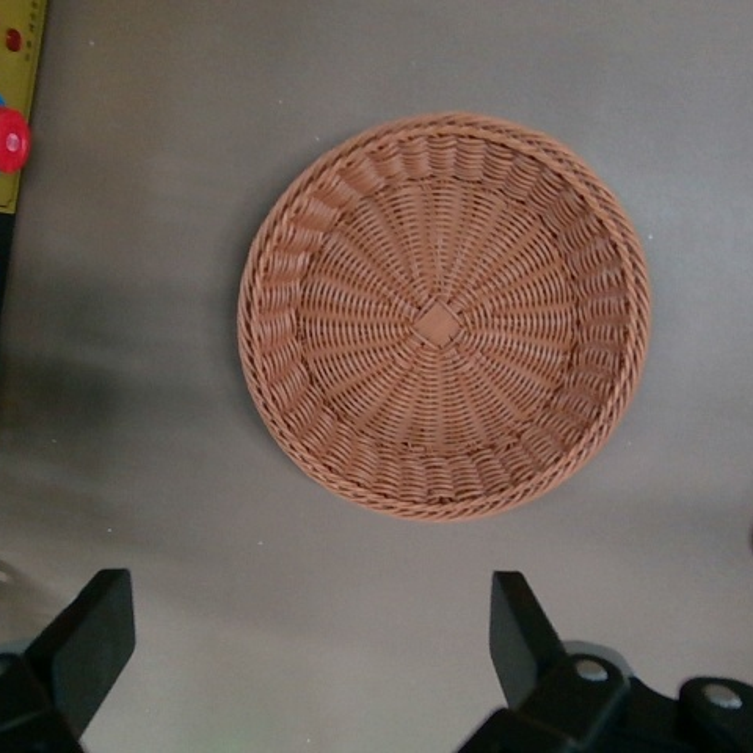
Distance from the jaw tips to the basket at (446,297) along the approach axis? around 0.325 m
In the left-right direction, how far is the basket at (446,297) from the fingers? right 0.079 m
